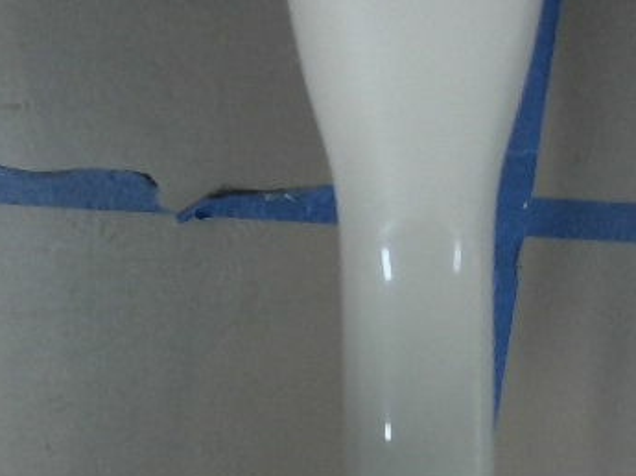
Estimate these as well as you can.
extra depth of pixel (246, 41) over pixel (424, 423) (cm)	8.5
direct distance pixel (489, 6)–pixel (424, 423) (cm)	5.6
straight-line distance pixel (246, 41) to pixel (231, 309) (cm)	6.9
